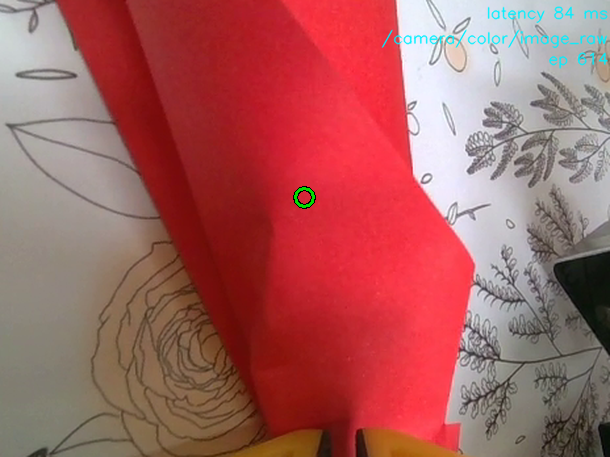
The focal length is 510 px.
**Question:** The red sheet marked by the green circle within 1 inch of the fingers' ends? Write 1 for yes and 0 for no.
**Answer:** 0

